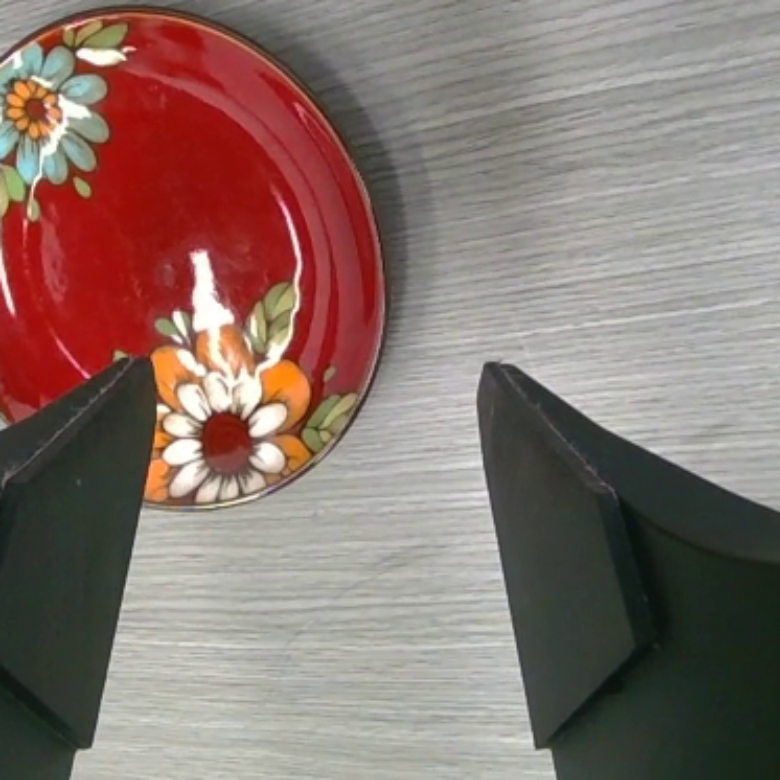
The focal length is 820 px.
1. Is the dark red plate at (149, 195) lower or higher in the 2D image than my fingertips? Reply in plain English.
In the 2D image, the dark red plate at (149, 195) appears higher than the fingertips.
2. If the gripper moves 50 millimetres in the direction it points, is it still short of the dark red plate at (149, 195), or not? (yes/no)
yes
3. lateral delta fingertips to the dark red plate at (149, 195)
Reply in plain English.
Measured left/right from the fingertips, the dark red plate at (149, 195) sits 0.052 metres left.
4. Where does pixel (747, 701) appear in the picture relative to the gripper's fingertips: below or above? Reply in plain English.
Pixel (747, 701) appears below the gripper's fingertips in the picture.
